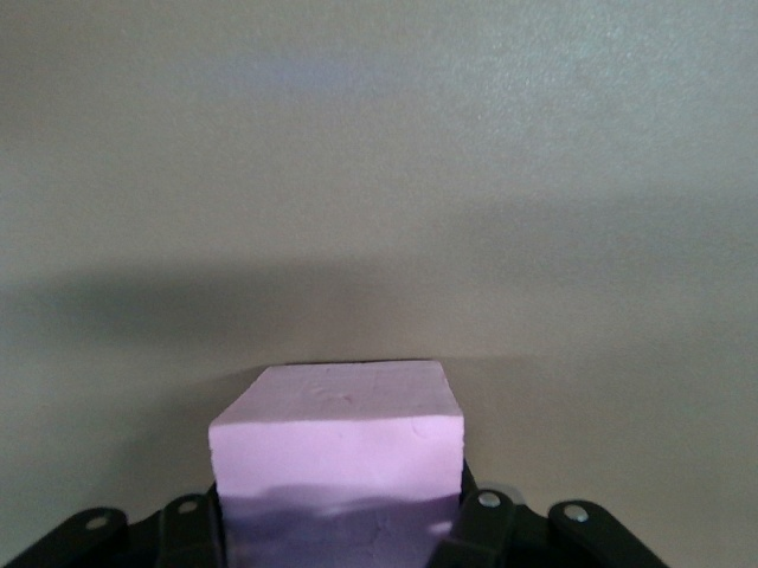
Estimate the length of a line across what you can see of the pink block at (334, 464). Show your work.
Physical size ≈ 5.9 cm
Endpoints: (212, 464), (461, 464)
Apparent size = 461 - 212 = 249 px
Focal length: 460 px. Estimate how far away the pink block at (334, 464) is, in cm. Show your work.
Distance = focal length · physical size / apparent size = 460 · 5.9 / 249 = 10.9 cm
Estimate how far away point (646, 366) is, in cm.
17.3
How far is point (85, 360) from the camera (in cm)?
17.7
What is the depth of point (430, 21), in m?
0.147
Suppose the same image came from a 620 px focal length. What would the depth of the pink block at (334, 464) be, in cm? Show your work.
Distance = focal length · physical size / apparent size = 620 · 5.9 / 249 = 14.7 cm
